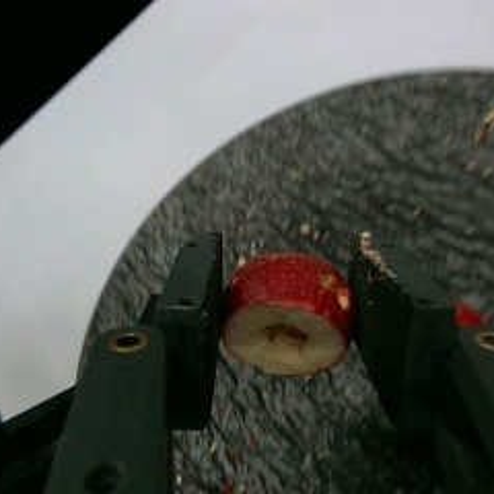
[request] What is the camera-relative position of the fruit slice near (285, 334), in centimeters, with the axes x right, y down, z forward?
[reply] (0.7, 1.9, 10.0)
